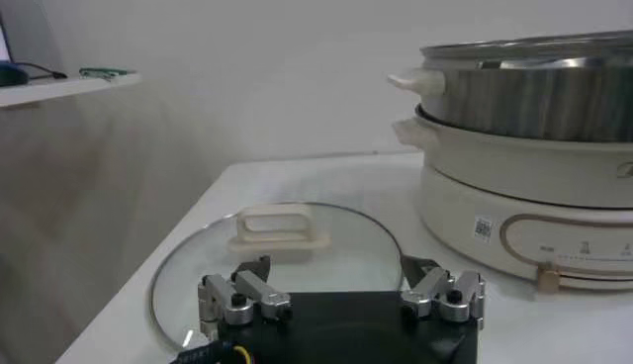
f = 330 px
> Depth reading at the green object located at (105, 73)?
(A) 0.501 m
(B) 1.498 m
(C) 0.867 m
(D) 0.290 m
(A) 0.501 m
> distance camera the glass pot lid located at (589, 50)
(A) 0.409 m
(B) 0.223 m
(B) 0.223 m
